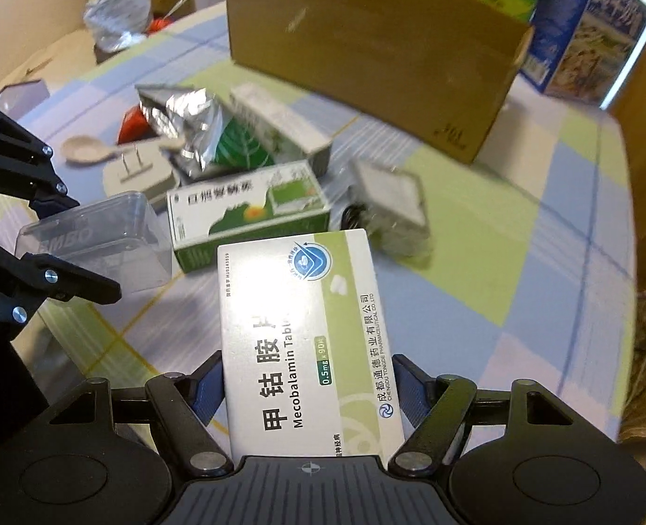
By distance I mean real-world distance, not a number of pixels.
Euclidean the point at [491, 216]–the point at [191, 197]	0.26 m
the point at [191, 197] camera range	0.24 m
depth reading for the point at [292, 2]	0.29 m
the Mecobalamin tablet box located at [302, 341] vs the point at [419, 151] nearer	the Mecobalamin tablet box located at [302, 341]
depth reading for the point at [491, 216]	0.30 m
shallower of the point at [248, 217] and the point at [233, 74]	the point at [248, 217]
